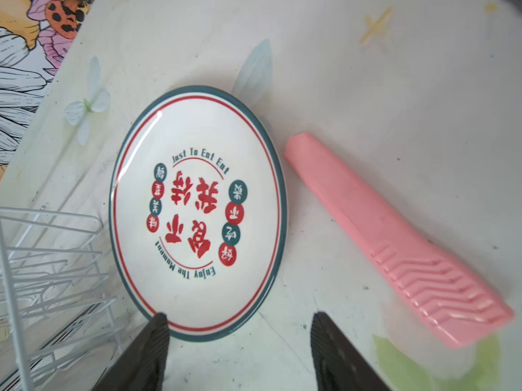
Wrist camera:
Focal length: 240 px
- How far ahead, along the approach direction, is the pink bar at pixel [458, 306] from the gripper fingers (millimetres)? Answer in JSON.
- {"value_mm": 19}
- gap between jaw tips and the plate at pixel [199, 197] (millimetres)? Answer in JSON.
- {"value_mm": 132}
